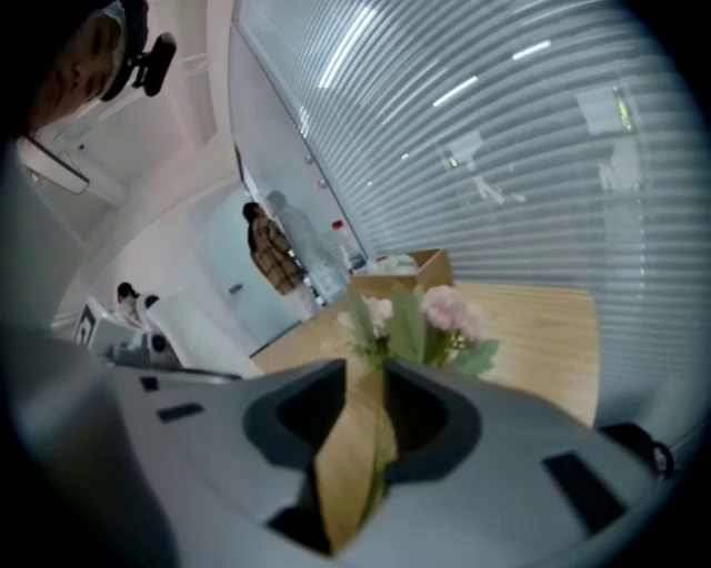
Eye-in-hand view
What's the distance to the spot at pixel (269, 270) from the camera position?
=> 1.42 m or so.
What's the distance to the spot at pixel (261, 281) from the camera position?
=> 2.08 m or so.
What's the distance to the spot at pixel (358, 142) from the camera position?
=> 0.35 m or so.
